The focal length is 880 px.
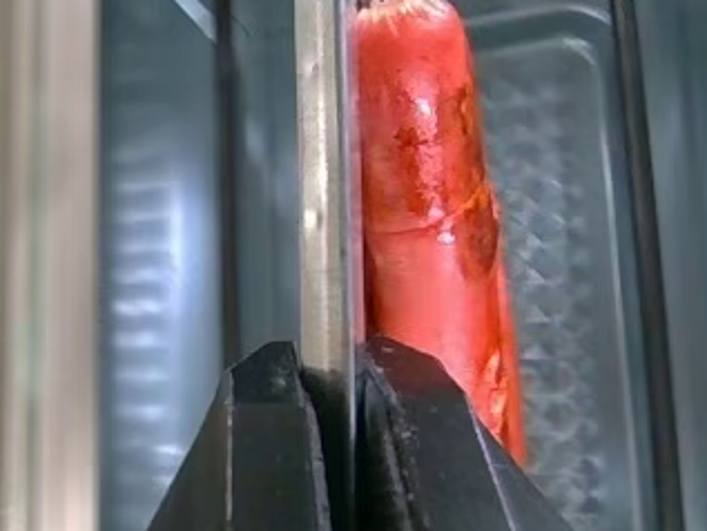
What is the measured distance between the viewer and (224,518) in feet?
0.207

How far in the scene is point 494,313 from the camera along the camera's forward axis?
11.8 cm

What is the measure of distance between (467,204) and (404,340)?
0.018 m

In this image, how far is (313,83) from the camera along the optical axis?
0.321 ft

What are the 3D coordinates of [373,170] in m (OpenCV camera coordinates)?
(0.002, -0.011, 0.104)

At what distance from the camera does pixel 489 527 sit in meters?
0.065

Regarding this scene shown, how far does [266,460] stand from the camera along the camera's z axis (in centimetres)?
6.9

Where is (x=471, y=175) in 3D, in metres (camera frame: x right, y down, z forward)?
(0.014, -0.011, 0.109)

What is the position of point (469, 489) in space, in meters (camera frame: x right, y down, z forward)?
(0.008, 0.017, 0.067)

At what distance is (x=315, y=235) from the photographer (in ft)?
0.294

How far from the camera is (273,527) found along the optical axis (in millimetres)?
63

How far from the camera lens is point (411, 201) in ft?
0.339

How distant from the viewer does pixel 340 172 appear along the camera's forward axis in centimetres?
9.5
